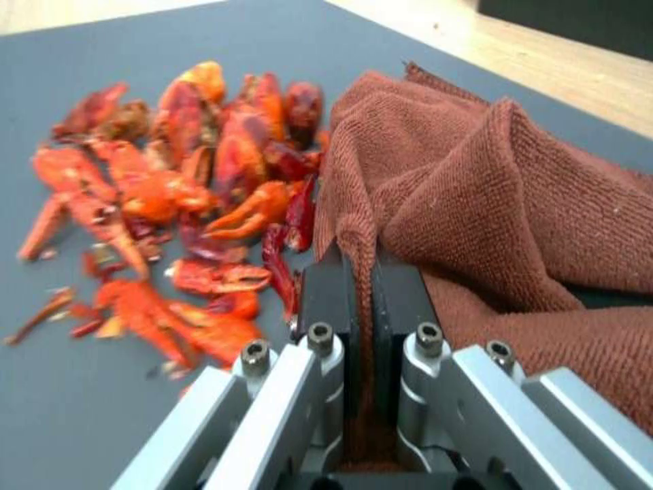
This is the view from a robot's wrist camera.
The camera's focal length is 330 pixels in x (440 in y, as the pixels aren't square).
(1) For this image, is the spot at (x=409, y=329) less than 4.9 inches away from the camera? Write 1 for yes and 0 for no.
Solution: 1
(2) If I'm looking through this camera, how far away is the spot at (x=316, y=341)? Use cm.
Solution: 8.6 centimetres.
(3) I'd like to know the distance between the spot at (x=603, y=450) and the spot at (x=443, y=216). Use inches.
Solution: About 2.8 inches, straight-line.
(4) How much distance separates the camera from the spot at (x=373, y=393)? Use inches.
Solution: The camera is 4.1 inches from the spot at (x=373, y=393).
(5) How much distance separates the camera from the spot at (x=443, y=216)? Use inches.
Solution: I'd estimate 4.8 inches.
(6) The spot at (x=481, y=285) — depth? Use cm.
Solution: Estimated at 12.7 centimetres.
